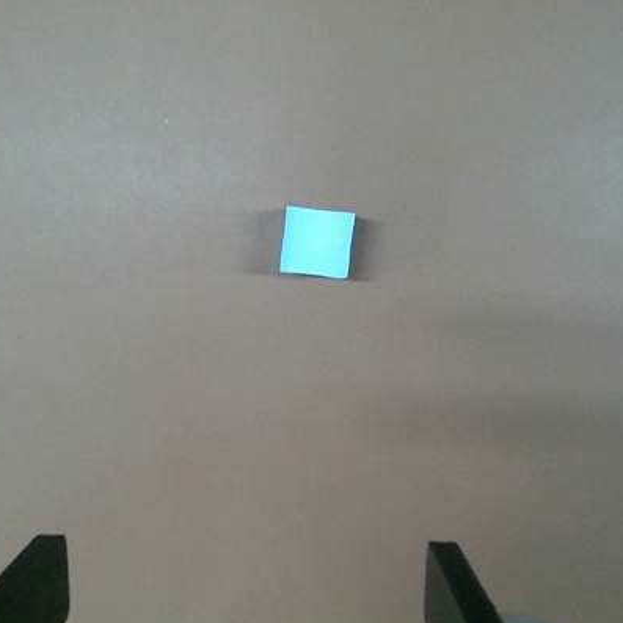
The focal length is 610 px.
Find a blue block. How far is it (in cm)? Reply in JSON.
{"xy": [317, 240], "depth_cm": 54.1}
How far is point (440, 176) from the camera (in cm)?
57.5
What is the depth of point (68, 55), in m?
0.582
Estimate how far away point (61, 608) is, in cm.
15.1
